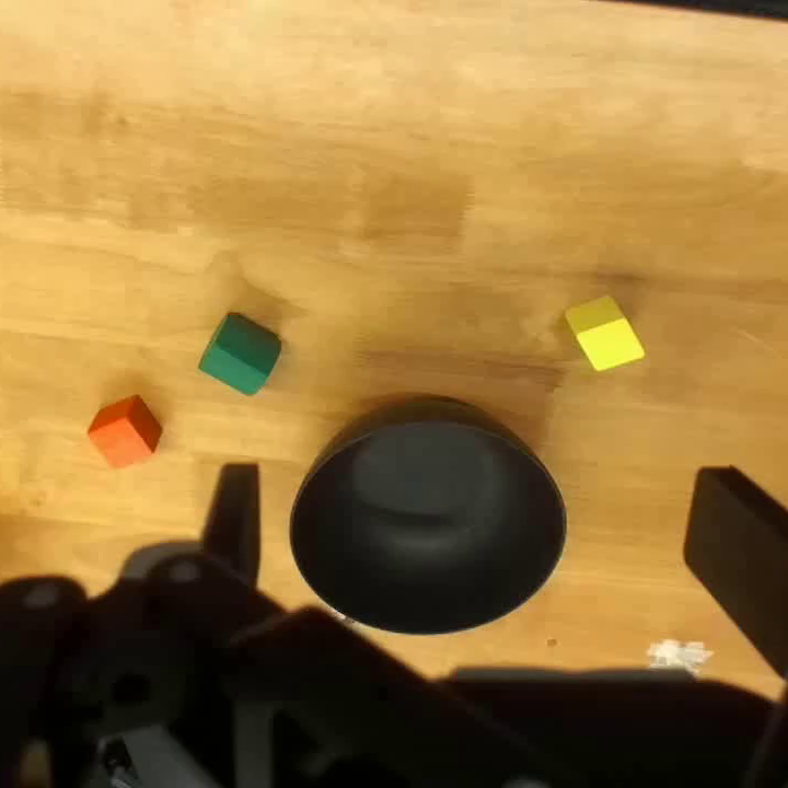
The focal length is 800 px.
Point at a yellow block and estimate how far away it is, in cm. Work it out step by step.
Position in the image: (606, 337)
Endpoints: (588, 302), (620, 363)
Size in pixels = √((620 − 588)² + (363 − 302)²) = 69 px
Physical size ≈ 4.1 cm
Depth = focal length × physical size / size in pixels = 800 × 4.1 / 69 = 47.5 cm
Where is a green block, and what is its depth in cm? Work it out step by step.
Position in the image: (242, 351)
Endpoints: (212, 338), (271, 370)
Size in pixels = √((271 − 212)² + (370 − 338)²) = 67 px
Physical size ≈ 4.0 cm
Depth = focal length × physical size / size in pixels = 800 × 4.0 / 67 = 47.8 cm
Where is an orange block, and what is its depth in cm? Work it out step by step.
Position in the image: (125, 430)
Endpoints: (107, 406), (144, 458)
Size in pixels = √((144 − 107)² + (458 − 406)²) = 64 px
Physical size ≈ 4.3 cm
Depth = focal length × physical size / size in pixels = 800 × 4.3 / 64 = 53.8 cm
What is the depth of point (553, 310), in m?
0.490
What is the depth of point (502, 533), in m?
0.553
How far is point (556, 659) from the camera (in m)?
0.640
